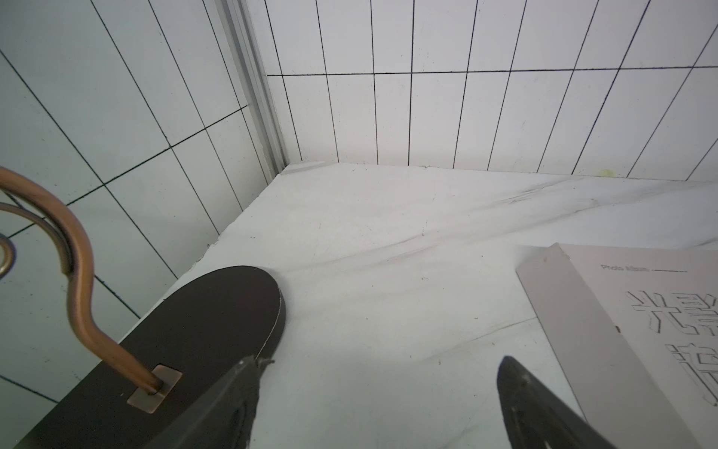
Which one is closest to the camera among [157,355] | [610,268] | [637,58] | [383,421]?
[383,421]

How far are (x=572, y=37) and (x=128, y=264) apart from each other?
577mm

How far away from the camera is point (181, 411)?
164 mm

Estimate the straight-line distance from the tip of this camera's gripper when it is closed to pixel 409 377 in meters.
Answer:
0.112

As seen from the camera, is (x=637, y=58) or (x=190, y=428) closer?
(x=190, y=428)

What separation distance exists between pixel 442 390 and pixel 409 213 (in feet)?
0.654

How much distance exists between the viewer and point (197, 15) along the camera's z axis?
1.095 ft

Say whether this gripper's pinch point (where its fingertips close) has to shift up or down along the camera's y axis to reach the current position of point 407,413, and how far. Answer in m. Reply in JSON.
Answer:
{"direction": "down", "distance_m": 0.070}

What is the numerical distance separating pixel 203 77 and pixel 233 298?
0.302 meters

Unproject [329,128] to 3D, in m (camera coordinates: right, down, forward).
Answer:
(-0.075, -0.162, 0.450)

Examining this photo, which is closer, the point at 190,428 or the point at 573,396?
the point at 190,428

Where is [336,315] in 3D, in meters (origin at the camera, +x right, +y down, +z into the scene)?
(-0.031, 0.077, 0.230)

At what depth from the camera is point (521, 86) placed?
1.169 ft

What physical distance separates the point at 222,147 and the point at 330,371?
35.0 cm

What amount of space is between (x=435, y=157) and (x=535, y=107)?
0.153 m

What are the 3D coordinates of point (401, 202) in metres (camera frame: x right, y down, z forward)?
(0.042, -0.031, 0.356)

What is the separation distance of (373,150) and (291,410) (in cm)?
37.7

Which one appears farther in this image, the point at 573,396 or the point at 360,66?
the point at 360,66

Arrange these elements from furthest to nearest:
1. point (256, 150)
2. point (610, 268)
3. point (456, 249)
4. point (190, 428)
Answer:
1. point (256, 150)
2. point (456, 249)
3. point (610, 268)
4. point (190, 428)

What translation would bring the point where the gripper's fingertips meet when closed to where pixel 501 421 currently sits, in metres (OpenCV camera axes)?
(0.085, 0.070, 0.070)

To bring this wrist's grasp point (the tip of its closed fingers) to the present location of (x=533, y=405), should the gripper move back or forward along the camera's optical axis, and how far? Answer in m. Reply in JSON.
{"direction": "back", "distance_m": 0.024}

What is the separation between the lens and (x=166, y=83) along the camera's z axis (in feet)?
0.989

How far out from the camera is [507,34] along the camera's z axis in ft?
1.075

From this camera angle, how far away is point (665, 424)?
140 mm

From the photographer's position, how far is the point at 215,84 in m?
0.366

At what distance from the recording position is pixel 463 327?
214 millimetres

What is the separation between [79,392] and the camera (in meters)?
0.176
